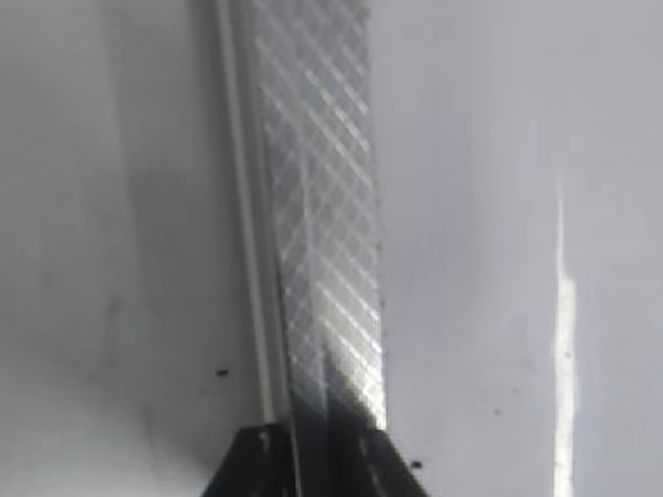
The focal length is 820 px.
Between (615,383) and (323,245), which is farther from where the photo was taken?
(615,383)

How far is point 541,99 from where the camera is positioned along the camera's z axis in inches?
4.62

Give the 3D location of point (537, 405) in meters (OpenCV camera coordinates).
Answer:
(0.033, 0.025, 0.133)

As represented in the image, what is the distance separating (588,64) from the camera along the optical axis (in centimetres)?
11.8

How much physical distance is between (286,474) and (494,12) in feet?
0.225

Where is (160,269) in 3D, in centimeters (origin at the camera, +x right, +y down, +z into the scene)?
(-2.3, 0.3, 11.0)

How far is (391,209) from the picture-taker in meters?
0.115

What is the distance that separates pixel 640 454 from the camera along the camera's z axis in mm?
143

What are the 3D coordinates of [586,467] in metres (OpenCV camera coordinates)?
(0.042, 0.036, 0.139)

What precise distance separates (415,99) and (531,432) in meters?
0.058

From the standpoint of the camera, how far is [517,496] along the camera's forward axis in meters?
0.136

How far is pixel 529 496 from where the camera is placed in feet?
0.448

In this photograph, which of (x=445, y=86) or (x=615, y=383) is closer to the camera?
(x=445, y=86)

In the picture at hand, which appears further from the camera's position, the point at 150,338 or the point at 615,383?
the point at 615,383

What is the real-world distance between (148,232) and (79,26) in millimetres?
27

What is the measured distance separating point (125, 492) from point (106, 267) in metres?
0.034

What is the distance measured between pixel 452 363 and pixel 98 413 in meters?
0.052

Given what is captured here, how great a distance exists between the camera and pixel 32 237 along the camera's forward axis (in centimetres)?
10.3

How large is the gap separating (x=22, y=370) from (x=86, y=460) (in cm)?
1.6

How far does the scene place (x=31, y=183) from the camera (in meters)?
0.101

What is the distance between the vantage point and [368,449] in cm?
11.0
